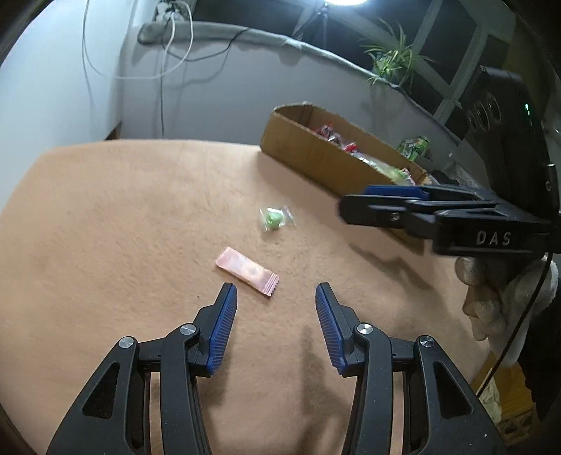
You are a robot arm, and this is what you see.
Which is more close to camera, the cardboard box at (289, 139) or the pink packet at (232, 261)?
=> the pink packet
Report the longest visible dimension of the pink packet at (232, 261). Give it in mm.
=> 49 mm
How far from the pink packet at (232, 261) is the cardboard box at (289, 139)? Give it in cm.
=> 17.2 cm
